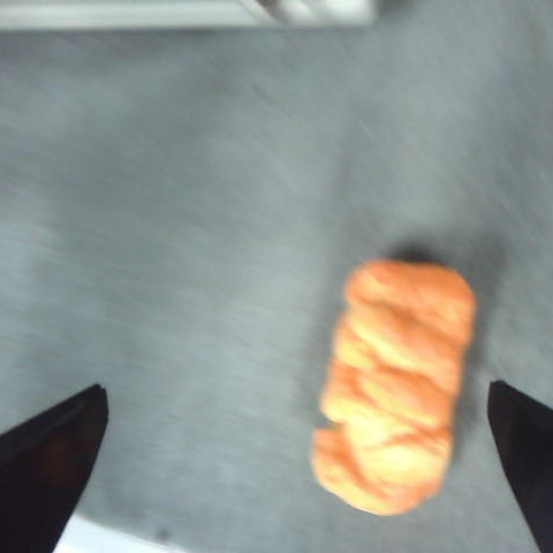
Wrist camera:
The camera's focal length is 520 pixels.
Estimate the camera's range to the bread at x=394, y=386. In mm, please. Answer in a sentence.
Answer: Seen from the camera, the bread at x=394, y=386 lies at a depth of 216 millimeters.
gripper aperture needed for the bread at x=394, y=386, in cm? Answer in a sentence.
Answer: A gripper closing on the bread at x=394, y=386 needs an opening of about 5.7 centimeters.
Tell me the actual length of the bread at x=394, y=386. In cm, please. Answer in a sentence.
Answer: In the real world, the longest dimension of the bread at x=394, y=386 is about 10.8 centimeters.
